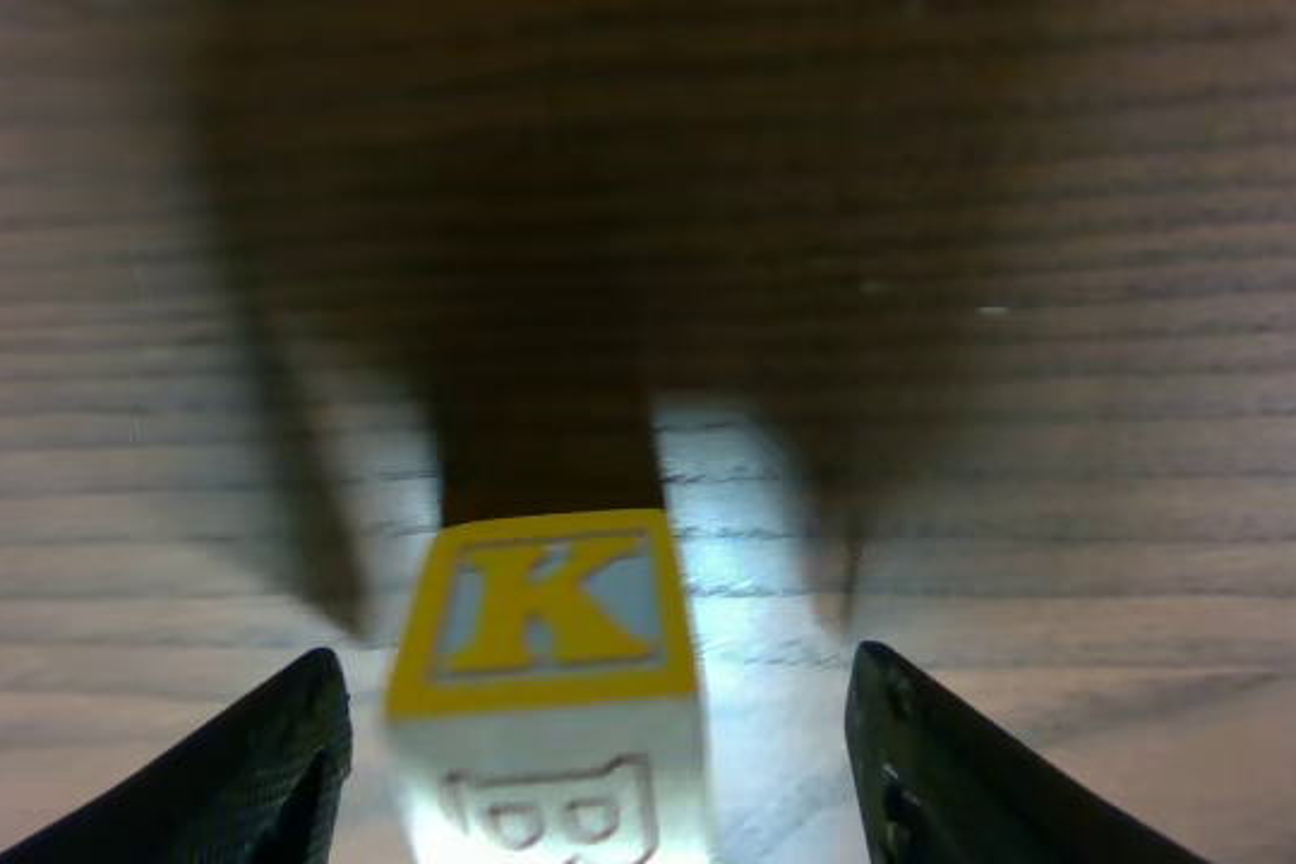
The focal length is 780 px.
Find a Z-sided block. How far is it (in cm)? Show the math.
Position in the image: (546, 709)
Edge pixels: (386, 707), (697, 683)
Span in pixels = sqrt((697 - 386)^2 + (707 - 683)^2) = 312 px
Physical span: about 2.8 cm
Distance = focal length * physical span / span in pixels = 780 * 2.8 / 312 = 7.0 cm
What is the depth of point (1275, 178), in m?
0.08
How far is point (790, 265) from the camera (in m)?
0.08
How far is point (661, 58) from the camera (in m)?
0.07
